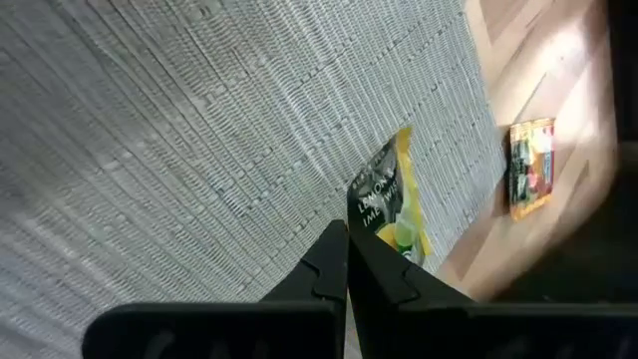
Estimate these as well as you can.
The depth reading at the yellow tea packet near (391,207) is 5.4 inches.
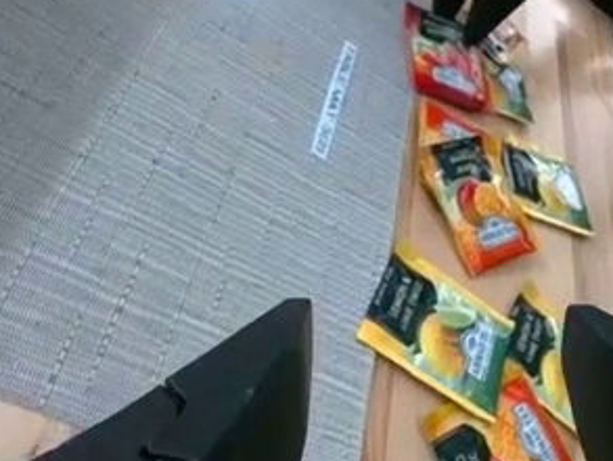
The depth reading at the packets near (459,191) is 14.7 inches.
